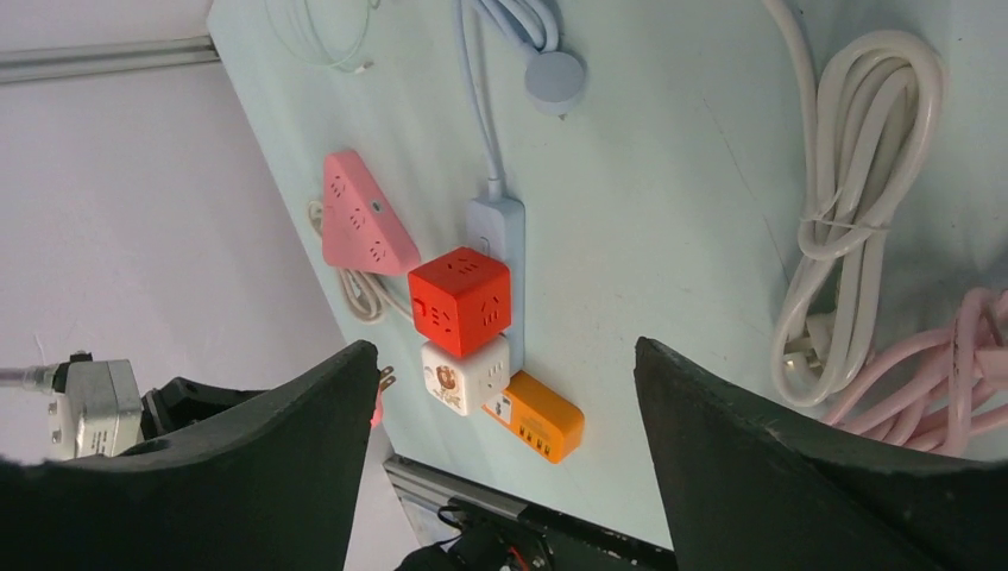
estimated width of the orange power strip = 55 millimetres
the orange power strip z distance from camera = 462 millimetres
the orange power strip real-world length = 83 millimetres
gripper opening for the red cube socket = 87 millimetres
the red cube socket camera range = 387 millimetres
